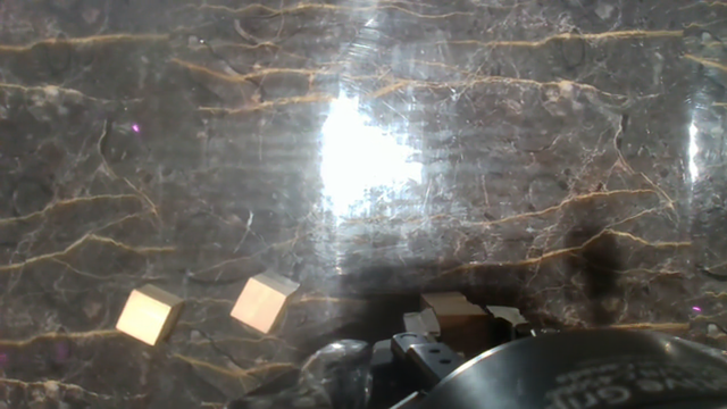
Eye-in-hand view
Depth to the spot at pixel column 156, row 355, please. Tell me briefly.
It's about 25.6 cm away.
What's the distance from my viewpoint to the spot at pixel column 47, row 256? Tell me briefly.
25.7 cm, roughly.
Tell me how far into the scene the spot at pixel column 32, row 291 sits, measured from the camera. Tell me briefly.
About 25.6 cm from the camera.
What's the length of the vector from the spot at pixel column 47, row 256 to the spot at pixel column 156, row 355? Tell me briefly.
~7.3 cm
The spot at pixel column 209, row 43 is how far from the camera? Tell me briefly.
Maybe 25.9 cm.
